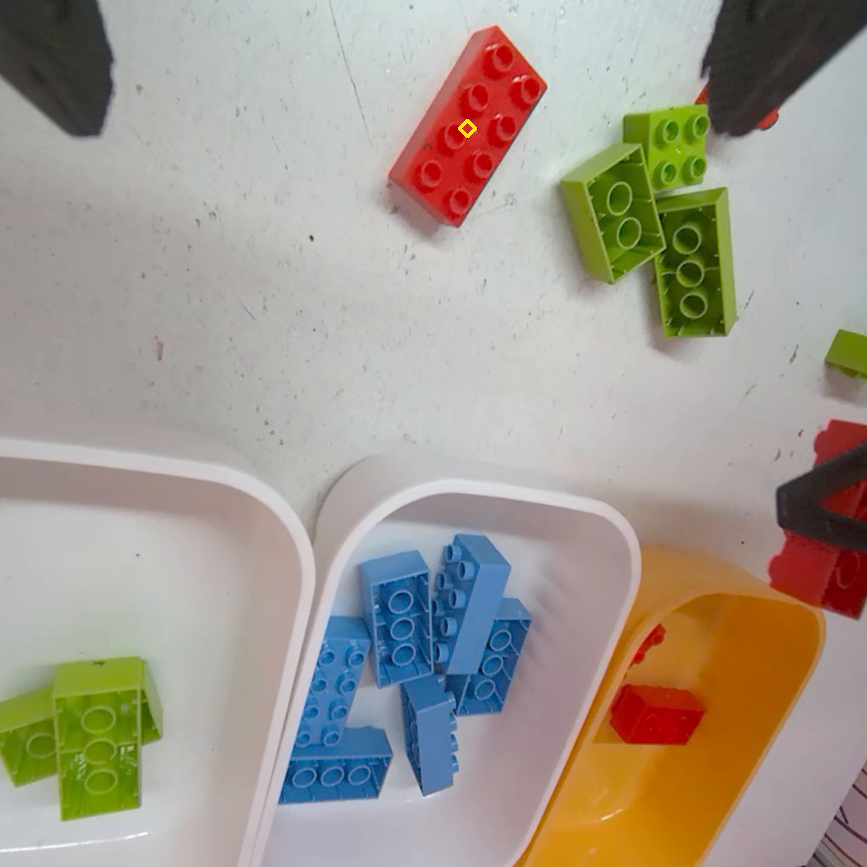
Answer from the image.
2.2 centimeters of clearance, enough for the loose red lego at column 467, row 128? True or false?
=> false
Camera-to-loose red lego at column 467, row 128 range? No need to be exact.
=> It's roughly 26 centimeters from the lens.
